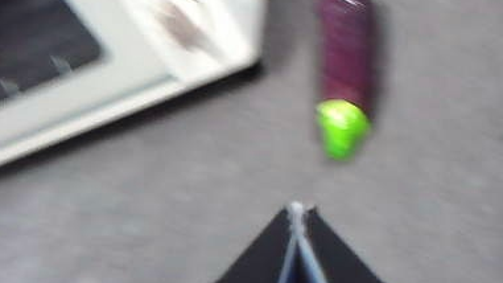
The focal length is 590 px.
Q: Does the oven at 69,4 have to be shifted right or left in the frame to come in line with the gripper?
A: Right
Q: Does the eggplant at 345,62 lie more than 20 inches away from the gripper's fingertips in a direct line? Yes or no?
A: No
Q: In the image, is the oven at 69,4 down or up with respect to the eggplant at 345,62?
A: Up
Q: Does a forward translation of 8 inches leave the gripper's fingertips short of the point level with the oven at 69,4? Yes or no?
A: Yes
